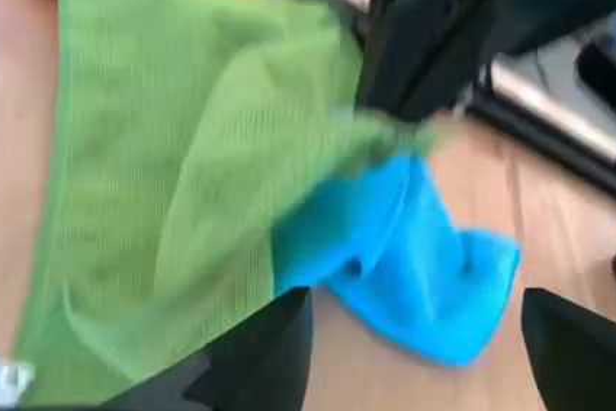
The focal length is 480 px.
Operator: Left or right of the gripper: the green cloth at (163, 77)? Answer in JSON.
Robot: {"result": "left"}
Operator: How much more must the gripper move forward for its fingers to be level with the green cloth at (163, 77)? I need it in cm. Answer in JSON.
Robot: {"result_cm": 22.6}
